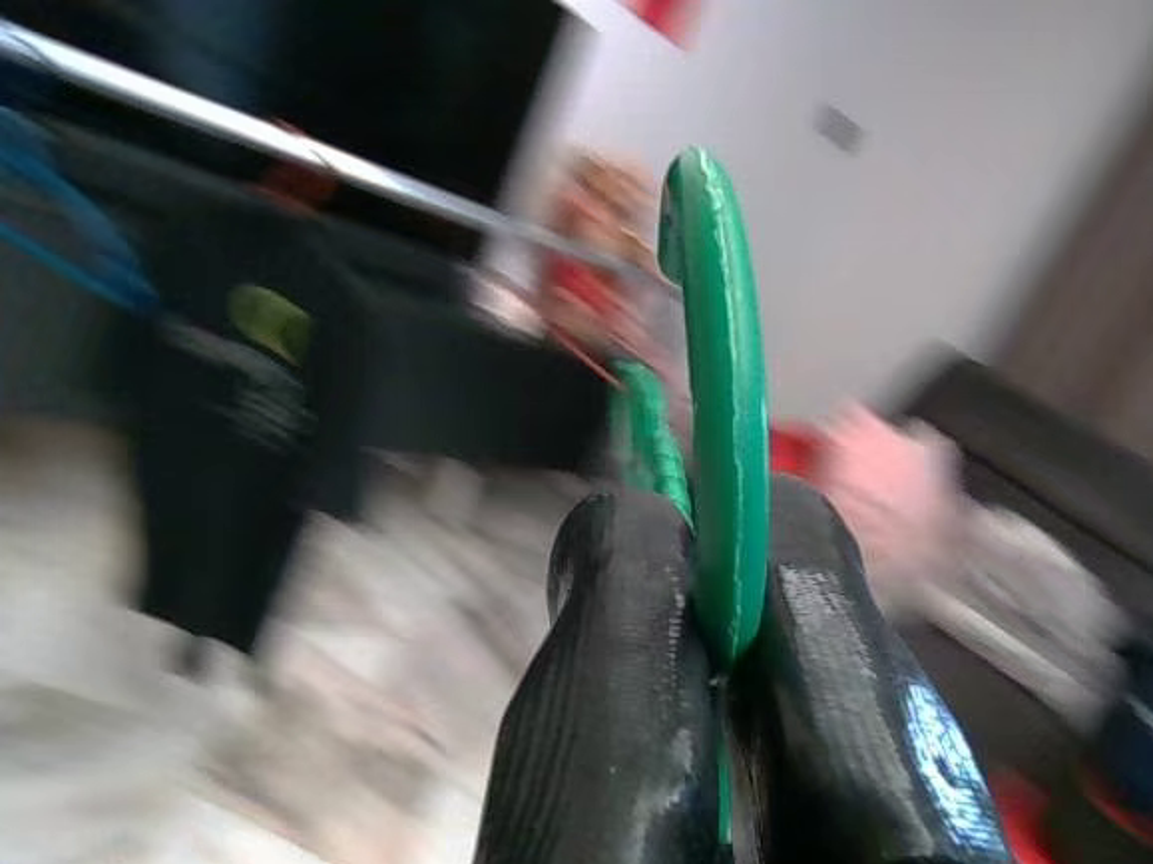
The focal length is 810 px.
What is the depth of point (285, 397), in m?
0.925
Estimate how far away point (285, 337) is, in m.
0.910
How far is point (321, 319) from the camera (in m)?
0.901
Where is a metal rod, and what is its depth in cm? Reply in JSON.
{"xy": [76, 68], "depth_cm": 76.9}
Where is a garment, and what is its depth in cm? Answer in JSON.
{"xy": [249, 403], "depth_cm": 93.4}
